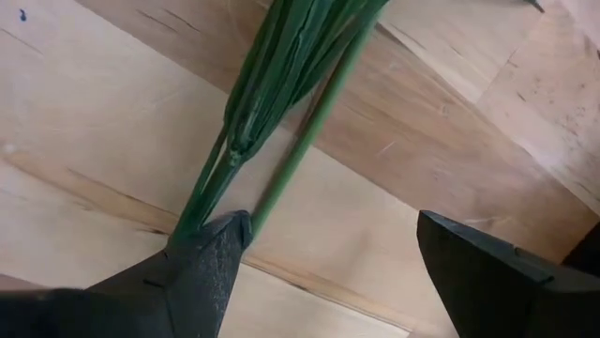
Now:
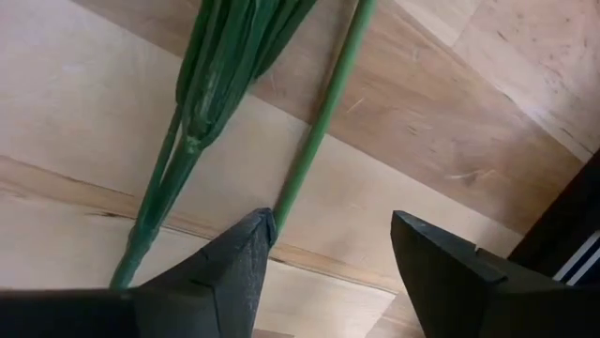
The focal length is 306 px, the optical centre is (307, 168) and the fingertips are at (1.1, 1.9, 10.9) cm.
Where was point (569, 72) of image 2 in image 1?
[584, 133]
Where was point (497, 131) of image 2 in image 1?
[514, 182]
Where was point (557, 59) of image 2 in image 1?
[573, 120]
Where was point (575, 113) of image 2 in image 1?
[590, 169]
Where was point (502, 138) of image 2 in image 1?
[519, 188]
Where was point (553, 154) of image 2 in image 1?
[569, 206]
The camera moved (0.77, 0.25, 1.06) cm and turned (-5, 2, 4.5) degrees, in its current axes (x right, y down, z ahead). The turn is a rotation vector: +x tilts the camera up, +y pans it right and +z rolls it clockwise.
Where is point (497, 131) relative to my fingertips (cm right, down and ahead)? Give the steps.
Same point in image 1: (514, 182)
Lens distortion: small
Corrected for the turn = (514, 182) rotated by (5, -2, -4.5) degrees = (499, 140)
Disparity in y = 140 - 131 = 9 px, too small to triangulate
Depth by eye ≈ 12.9 cm
Right of the camera = (x - centre x) × depth / focal length = (497 - 307) × 12.9 / 306 = 8.0 cm
Down from the camera = (y - centre y) × depth / focal length = (131 - 168) × 12.9 / 306 = -1.6 cm
From the fingertips = (right, down, depth) - fingertips = (8.0, -1.6, 12.9) - (1.1, 1.9, 10.9) = (6.9, -3.5, 2.0) cm
Between the fingers? no
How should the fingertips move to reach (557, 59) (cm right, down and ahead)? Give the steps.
Same point in image 1: (573, 120)
Lens distortion: small
Corrected for the turn = (573, 120) rotated by (5, -2, -4.5) degrees = (554, 74)
Disparity in y = 74 - 59 = 15 px
Pixels from centre = 74 - 168 = -94 px
Depth = (focal length × move down - pixels from centre × move ahead) / disparity = (306 × 0.25 - (-94) × 1.06) / 15 = (76.5 - (-99.64)) / 15 = 176.14 / 15 = 11.7 cm
Right of the camera = (x - centre x) × depth / focal length = (557 - 307) × 11.7 / 306 = 9.6 cm
Down from the camera = (y - centre y) × depth / focal length = (59 - 168) × 11.7 / 306 = -4.2 cm
From the fingertips = (right, down, depth) - fingertips = (9.6, -4.2, 11.7) - (1.1, 1.9, 10.9) = (8.5, -6.1, 0.8) cm
Between the fingers? no
